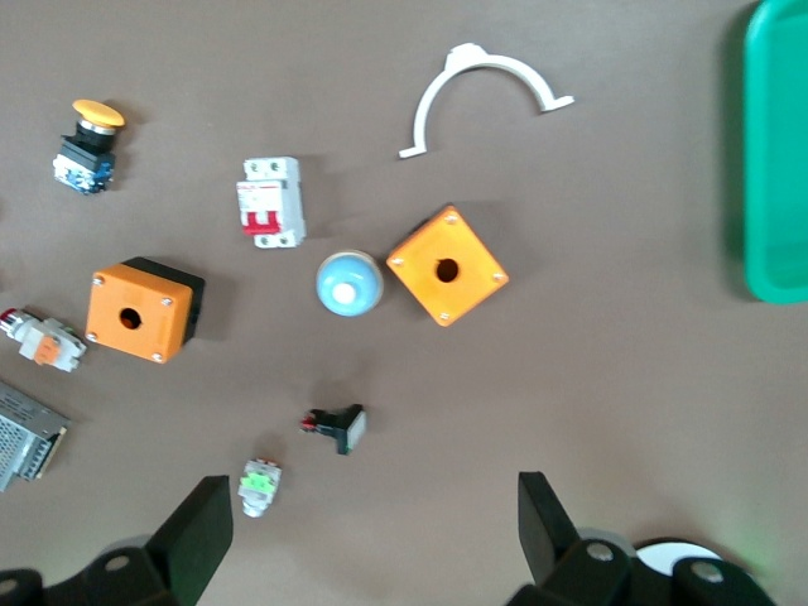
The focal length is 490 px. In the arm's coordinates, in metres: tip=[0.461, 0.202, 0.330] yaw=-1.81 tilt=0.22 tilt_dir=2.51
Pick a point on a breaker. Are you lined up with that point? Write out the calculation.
Breaker: pixel (270, 205)
Where the gripper would land: (418, 275)
Offset right in the image ≈ -0.124 m
Offset up in the image ≈ 0.061 m
Image right, in the arm's axes = (cos(yaw), sin(yaw)) = (cos(-1.81), sin(-1.81)) = (-0.237, -0.972)
Image up, in the arm's axes = (-sin(yaw), cos(yaw)) = (0.972, -0.237)
Move = offset right · image right + offset up · image up = -0.124 · (-0.237, -0.972) + 0.061 · (0.972, -0.237) = (0.089, 0.106) m
Target = tip + move = (0.461, 0.202) + (0.089, 0.106) = (0.550, 0.308) m
Distance to move = √(0.089² + 0.106²) = 0.138 m
Lined up (within 0.02 m)? 0.138 ≥ 0.02, so no
